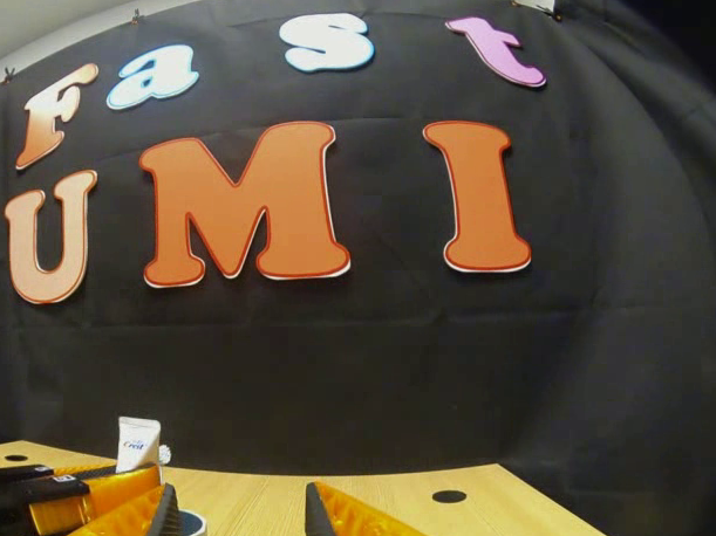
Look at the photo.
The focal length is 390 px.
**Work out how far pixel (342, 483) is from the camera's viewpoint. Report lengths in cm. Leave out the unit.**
52.2

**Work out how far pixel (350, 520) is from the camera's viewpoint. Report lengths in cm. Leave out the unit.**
10.1

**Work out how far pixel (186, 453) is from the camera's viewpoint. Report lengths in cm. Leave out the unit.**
56.6

